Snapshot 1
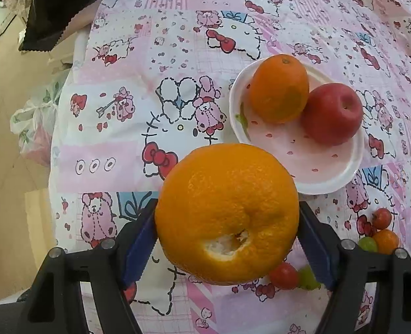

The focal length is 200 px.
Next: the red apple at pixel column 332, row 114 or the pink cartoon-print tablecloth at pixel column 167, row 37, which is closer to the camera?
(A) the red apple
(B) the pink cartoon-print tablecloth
(A)
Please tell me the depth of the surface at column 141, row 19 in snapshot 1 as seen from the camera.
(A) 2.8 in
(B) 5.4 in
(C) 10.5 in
(C)
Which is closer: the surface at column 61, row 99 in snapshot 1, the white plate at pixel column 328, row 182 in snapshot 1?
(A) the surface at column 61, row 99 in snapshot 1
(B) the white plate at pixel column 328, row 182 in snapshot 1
(B)
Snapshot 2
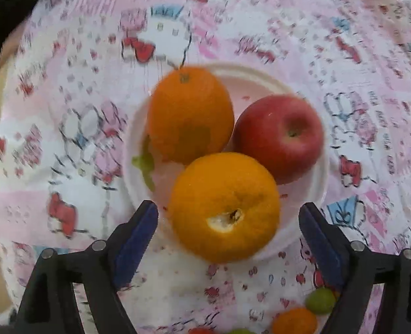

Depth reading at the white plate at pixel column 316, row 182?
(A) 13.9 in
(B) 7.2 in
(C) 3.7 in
(B)
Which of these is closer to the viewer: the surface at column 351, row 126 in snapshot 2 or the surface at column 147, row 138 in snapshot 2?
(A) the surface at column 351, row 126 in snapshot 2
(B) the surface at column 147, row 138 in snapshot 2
(B)
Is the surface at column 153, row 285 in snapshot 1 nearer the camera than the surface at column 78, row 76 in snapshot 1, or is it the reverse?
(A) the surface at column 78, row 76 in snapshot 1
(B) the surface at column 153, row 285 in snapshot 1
(B)
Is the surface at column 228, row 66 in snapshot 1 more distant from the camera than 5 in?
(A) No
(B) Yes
(B)
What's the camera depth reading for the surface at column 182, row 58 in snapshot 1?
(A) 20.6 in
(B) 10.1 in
(B)
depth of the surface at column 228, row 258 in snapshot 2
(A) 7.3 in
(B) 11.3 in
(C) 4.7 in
(C)
